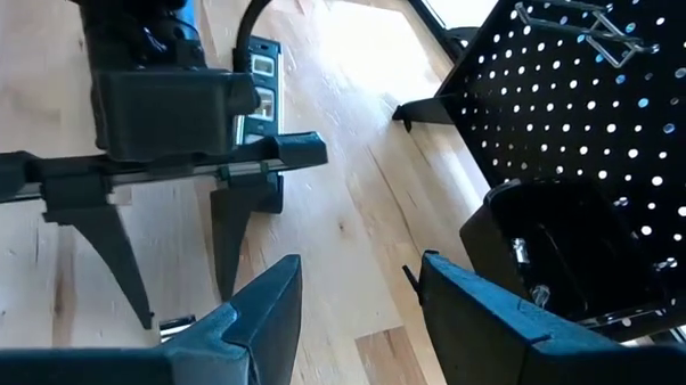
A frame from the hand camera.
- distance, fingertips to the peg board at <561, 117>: 29.9 centimetres
